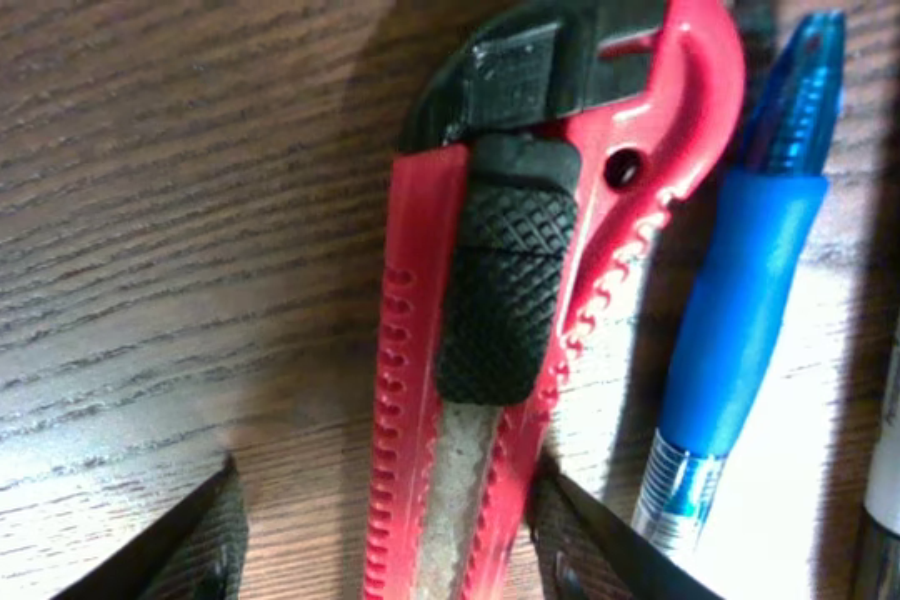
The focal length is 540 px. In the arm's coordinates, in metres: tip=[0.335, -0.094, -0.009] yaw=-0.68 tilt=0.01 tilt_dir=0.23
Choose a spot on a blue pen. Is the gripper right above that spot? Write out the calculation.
Blue pen: pixel (739, 284)
Where the gripper would land: (390, 496)
Error right in the picture ≈ 0.045 m
Error up in the picture ≈ 0.044 m
Picture right, in the arm's axes = (cos(yaw), sin(yaw)) = (cos(-0.68), sin(-0.68)) = (0.778, -0.629)
Picture up, in the arm's axes = (-sin(yaw), cos(yaw)) = (0.629, 0.778)
Move = error right × picture right + error up × picture up = 0.045 × (0.778, -0.629) + 0.044 × (0.629, 0.778) = (0.063, 0.006) m
Goal = tip + move = (0.335, -0.094) + (0.063, 0.006) = (0.398, -0.088) m
Distance to move = √(0.063² + 0.006²) = 0.063 m
Lined up (within 0.02 m)? 0.063 ≥ 0.02, so no
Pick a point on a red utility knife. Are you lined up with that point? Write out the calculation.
Red utility knife: pixel (472, 250)
Where the gripper would land: (390, 496)
Error right in the picture ≈ 0.010 m
Error up in the picture ≈ 0.049 m
Picture right, in the arm's axes = (cos(yaw), sin(yaw)) = (cos(-0.68), sin(-0.68)) = (0.778, -0.629)
Picture up, in the arm's axes = (-sin(yaw), cos(yaw)) = (0.629, 0.778)
Move = error right × picture right + error up × picture up = 0.010 × (0.778, -0.629) + 0.049 × (0.629, 0.778) = (0.039, 0.032) m
Goal = tip + move = (0.335, -0.094) + (0.039, 0.032) = (0.374, -0.062) m
Distance to move = √(0.039² + 0.032²) = 0.050 m
Lined up (within 0.02 m)? 0.050 ≥ 0.02, so no
